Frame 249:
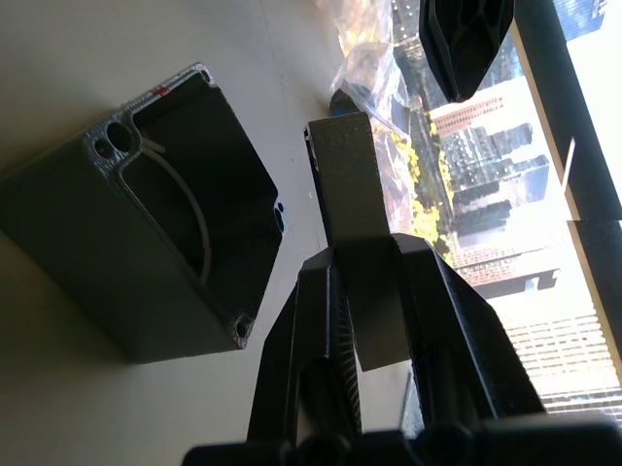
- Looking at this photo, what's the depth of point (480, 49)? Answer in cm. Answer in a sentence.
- In this image, the depth of point (480, 49) is roughly 13.6 cm.
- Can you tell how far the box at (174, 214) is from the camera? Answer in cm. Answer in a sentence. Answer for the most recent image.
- Measured from the camera, the box at (174, 214) is 14.8 cm away.
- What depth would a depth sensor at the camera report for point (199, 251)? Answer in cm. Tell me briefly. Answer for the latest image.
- The depth at point (199, 251) is 15.5 cm.
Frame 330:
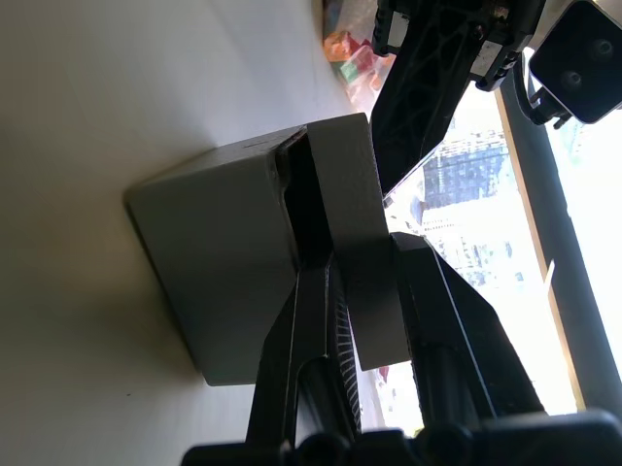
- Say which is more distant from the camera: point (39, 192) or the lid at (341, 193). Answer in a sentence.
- Ranking point (39, 192) and the lid at (341, 193) by depth, the farther comes out as the lid at (341, 193).
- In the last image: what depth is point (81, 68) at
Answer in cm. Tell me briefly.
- The depth at point (81, 68) is 8.4 cm.
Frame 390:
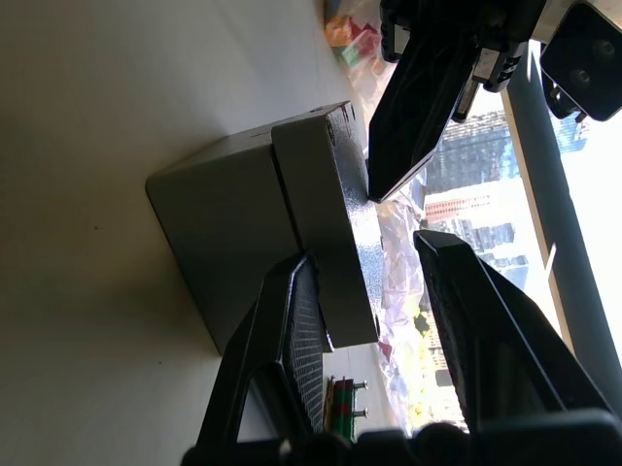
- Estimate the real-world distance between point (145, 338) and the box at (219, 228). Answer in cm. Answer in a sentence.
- The estimated distance from the box at (219, 228) to point (145, 338) is 3.3 cm.
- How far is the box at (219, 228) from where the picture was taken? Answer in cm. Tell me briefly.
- The depth at the box at (219, 228) is 10.4 cm.
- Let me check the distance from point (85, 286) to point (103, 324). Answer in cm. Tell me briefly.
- distance from point (85, 286) to point (103, 324) is roughly 0.9 cm
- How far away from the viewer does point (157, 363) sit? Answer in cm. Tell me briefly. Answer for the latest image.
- Measured from the camera, point (157, 363) is 9.5 cm away.
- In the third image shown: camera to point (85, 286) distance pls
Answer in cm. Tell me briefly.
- Point (85, 286) is at a depth of 7.7 cm.
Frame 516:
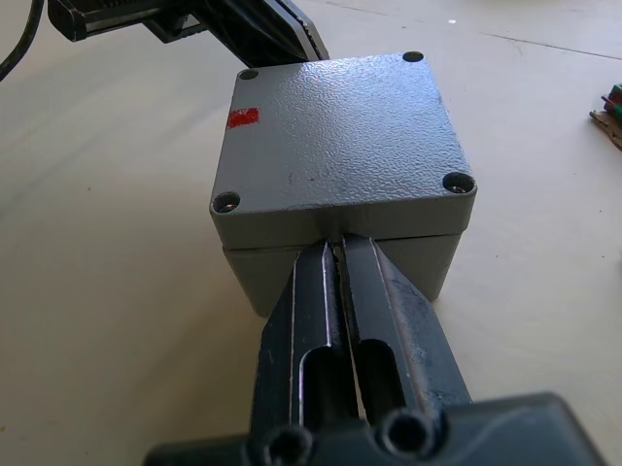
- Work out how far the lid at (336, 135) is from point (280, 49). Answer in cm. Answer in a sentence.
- The 3D distance between the lid at (336, 135) and point (280, 49) comes to 5.9 cm.
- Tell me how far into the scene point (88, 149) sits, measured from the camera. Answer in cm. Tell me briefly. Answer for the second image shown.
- The camera is separated from point (88, 149) by 8.4 cm.
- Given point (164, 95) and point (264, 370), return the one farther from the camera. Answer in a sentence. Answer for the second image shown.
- Between point (164, 95) and point (264, 370), the object deeper in the scene is point (164, 95).
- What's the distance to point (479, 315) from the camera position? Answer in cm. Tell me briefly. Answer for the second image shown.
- Point (479, 315) sits 6.5 cm from the camera.
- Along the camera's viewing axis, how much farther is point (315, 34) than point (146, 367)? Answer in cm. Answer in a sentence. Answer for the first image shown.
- Behind point (146, 367), at a greater camera distance, sits point (315, 34), by 29.6 cm.
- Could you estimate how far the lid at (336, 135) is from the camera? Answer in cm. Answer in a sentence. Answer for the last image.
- Relative to the camera, the lid at (336, 135) sits at a depth of 11.2 cm.
